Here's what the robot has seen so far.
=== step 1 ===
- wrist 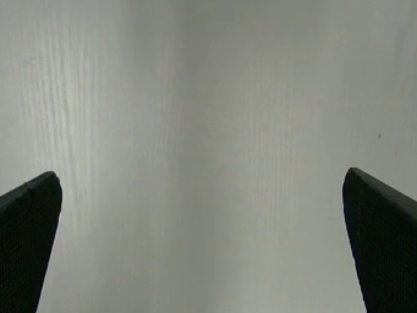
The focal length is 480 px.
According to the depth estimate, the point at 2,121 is 39.3 cm from the camera.
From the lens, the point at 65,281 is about 44.7 cm away.
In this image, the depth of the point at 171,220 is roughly 44.5 cm.
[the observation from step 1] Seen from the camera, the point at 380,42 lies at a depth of 42.4 cm.
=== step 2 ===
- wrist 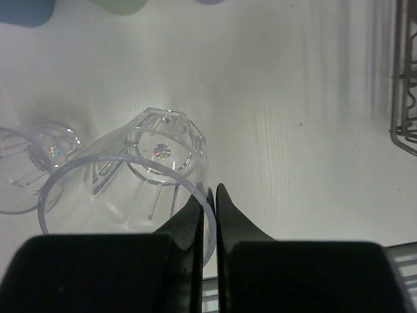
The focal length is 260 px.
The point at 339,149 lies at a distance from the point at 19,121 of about 40.2 cm.
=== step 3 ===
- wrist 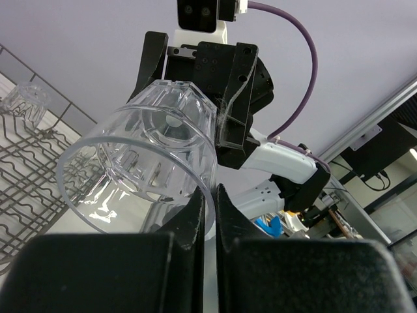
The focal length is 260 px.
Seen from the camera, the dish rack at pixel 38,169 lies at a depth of 52.8 cm.
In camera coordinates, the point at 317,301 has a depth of 2.9 cm.
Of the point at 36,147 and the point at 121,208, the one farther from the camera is the point at 36,147.
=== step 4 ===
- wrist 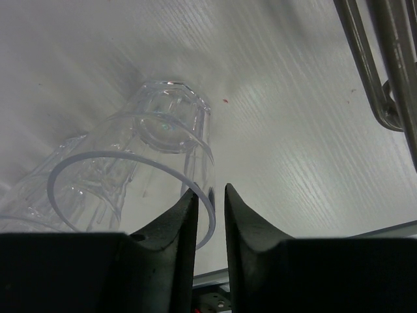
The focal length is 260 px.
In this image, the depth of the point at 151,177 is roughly 23.3 cm.
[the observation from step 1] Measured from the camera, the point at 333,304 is 50.3 cm away.
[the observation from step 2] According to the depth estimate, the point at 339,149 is 33.6 cm from the camera.
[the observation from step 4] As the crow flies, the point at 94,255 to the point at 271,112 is 16.6 cm.
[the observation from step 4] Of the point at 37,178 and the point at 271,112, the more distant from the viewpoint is the point at 37,178.
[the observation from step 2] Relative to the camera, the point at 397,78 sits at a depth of 31.5 cm.
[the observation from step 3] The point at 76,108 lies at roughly 76.4 cm from the camera.
